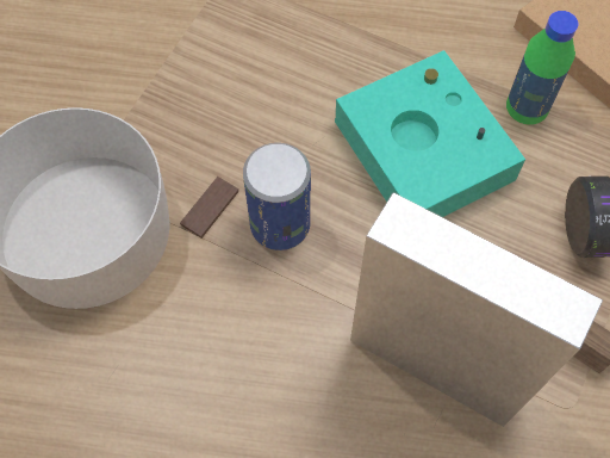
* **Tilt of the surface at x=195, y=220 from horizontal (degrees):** 0°
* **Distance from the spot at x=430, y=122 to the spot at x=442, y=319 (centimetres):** 31.6 cm
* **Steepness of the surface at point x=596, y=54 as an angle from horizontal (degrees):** 0°
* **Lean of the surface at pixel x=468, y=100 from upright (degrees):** 90°
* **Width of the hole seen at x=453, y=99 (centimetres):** 1.8 cm
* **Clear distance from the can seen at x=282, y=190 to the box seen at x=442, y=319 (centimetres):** 10.2 cm
